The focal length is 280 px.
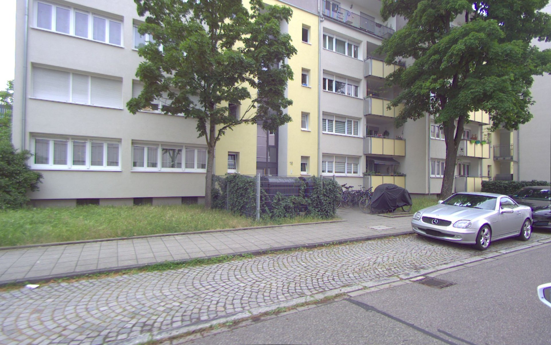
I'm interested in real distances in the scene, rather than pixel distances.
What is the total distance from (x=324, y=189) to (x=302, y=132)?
8.75 metres

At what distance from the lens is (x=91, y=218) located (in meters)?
7.46

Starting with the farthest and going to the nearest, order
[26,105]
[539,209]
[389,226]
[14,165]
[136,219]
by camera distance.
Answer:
[26,105] → [14,165] → [539,209] → [389,226] → [136,219]

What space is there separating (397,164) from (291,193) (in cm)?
1609

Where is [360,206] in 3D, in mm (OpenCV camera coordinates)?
(3984, 1483, 13515)

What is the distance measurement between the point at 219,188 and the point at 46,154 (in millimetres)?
7339

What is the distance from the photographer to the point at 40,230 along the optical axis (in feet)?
19.9

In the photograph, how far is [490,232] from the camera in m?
7.48

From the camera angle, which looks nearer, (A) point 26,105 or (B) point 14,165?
(B) point 14,165

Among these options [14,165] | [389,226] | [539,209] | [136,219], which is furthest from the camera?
[14,165]

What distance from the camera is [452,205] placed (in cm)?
771

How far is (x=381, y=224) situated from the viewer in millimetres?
8907

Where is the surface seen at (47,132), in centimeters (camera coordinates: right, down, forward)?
(-972, -171, 1193)

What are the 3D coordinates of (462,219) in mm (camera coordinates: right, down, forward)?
(4589, 1068, 7011)

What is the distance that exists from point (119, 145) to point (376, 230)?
38.2 feet

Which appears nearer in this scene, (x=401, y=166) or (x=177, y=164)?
(x=177, y=164)

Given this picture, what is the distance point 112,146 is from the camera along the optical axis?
13330mm

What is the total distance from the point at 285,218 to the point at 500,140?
29141 millimetres

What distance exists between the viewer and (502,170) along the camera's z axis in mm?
27627

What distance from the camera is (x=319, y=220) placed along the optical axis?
9200 millimetres

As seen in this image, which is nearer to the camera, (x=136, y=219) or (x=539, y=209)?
(x=136, y=219)

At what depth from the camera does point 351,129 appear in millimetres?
20912

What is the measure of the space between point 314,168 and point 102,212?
42.4ft
